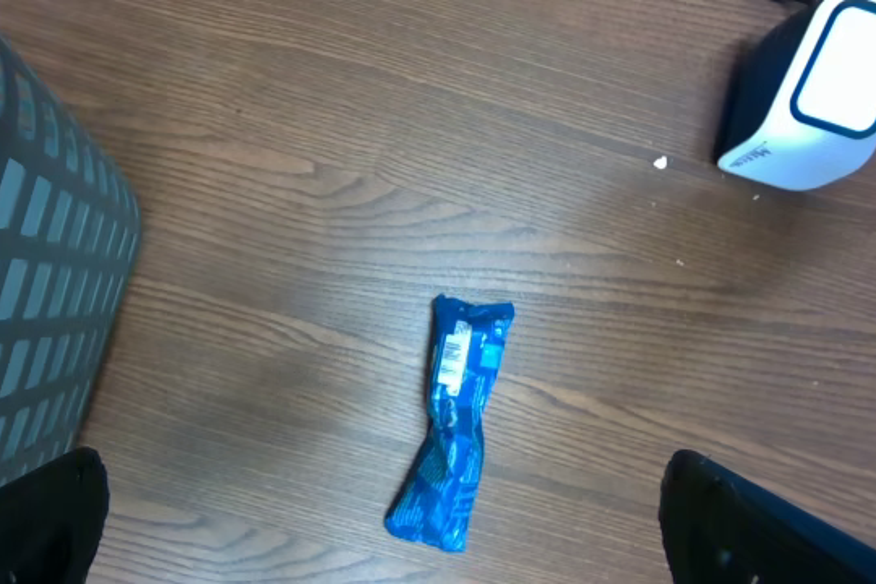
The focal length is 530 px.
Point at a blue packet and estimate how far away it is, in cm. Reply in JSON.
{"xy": [430, 511], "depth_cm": 38.2}
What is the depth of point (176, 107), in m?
0.410
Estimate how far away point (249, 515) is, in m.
0.400
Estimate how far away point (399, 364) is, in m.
0.414
